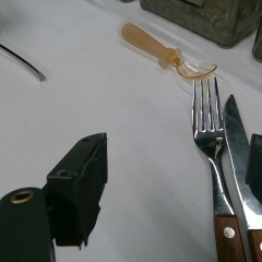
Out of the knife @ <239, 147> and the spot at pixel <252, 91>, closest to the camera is the knife @ <239, 147>.
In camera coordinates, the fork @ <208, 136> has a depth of 0.169 meters.
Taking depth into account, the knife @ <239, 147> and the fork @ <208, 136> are 0.023 meters apart.
